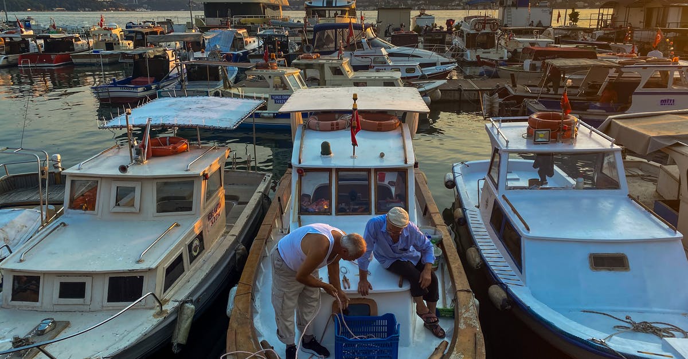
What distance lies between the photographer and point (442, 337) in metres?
5.47

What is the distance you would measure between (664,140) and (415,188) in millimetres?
4413

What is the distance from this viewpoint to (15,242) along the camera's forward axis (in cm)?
844

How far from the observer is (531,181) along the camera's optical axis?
823cm

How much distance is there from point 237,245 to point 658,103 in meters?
15.1

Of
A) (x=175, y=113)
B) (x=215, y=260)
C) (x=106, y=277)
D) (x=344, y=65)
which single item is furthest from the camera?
(x=344, y=65)

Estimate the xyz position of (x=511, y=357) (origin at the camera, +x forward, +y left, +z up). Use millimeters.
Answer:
(6836, -2466, -2631)

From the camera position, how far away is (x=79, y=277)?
6.15 metres

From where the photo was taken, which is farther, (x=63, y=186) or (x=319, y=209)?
(x=63, y=186)

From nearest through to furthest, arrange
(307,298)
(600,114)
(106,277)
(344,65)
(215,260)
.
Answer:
(307,298) < (106,277) < (215,260) < (600,114) < (344,65)

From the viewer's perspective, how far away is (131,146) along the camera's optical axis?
7.74 metres

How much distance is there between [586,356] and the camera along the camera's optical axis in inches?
218

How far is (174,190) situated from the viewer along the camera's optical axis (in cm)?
765

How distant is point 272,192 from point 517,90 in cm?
1192

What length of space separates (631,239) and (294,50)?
34.8m

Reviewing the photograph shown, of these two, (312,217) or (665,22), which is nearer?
(312,217)

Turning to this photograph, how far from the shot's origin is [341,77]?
776 inches

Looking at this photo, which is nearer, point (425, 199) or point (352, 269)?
point (352, 269)

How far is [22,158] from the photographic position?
1673cm

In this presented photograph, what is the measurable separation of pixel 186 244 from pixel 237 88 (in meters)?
14.2

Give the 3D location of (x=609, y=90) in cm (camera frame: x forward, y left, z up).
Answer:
(1670, -956, 320)

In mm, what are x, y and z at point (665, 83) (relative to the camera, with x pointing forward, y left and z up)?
(15867, -11007, 3280)

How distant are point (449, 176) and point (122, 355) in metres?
7.59
